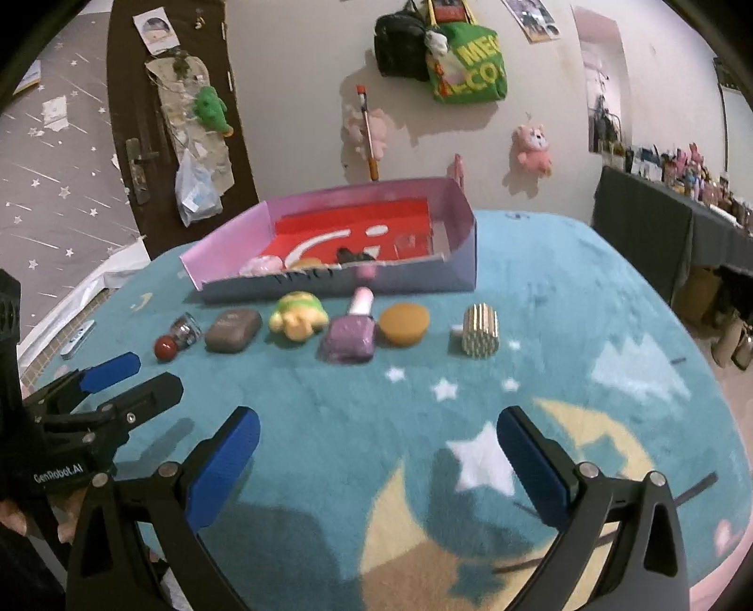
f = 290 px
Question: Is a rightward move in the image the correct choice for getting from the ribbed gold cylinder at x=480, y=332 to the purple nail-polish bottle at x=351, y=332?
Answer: no

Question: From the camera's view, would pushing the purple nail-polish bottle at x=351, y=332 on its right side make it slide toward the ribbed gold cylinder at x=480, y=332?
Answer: no

